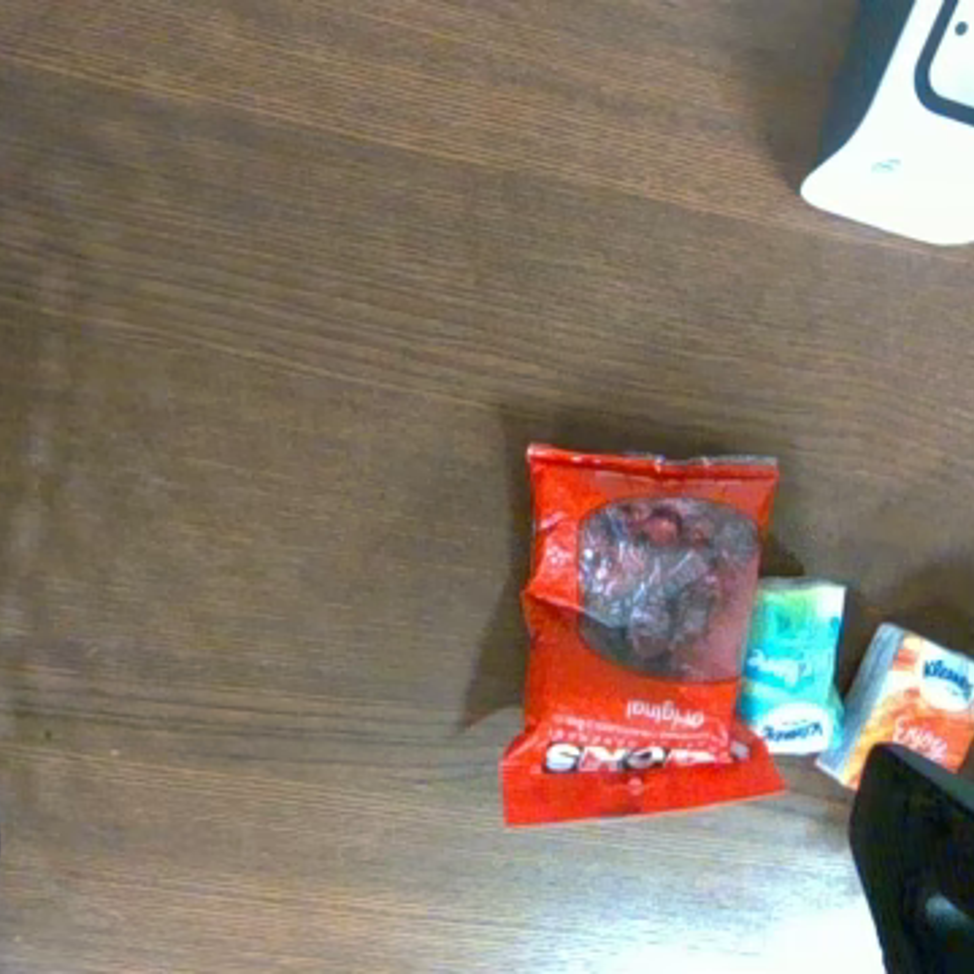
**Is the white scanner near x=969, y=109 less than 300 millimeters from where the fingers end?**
No

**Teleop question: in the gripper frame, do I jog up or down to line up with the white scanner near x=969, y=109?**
Up

